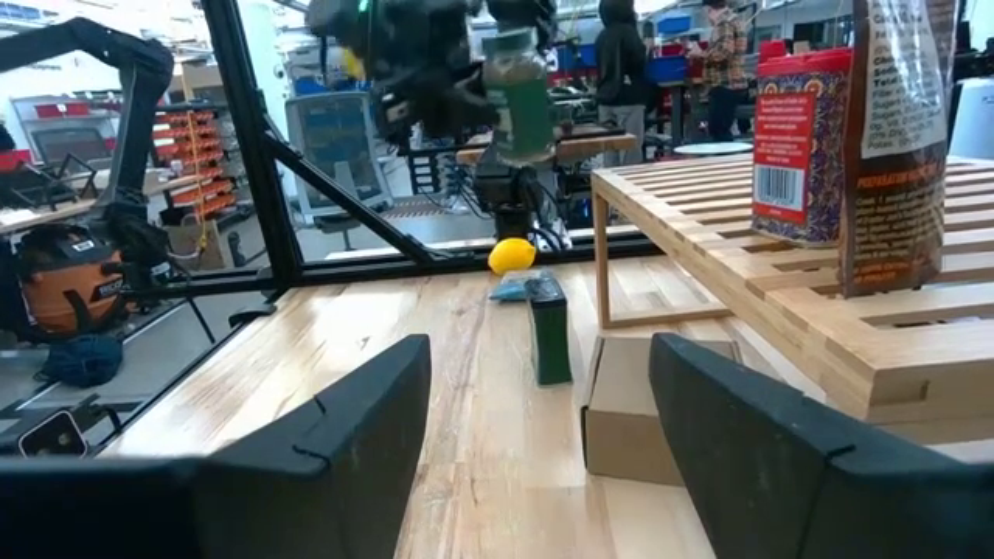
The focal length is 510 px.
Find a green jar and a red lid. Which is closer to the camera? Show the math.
Green jar: at (513, 64), depth ≈ 40.3 cm
Red lid: at (823, 61), depth ≈ 19.6 cm
Compare the depths: 19.6 < 40.3
Closer: red lid
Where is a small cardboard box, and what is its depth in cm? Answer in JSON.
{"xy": [626, 449], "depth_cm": 32.5}
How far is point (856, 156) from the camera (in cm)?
16.2
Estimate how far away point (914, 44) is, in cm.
16.0
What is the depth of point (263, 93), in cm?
75.3
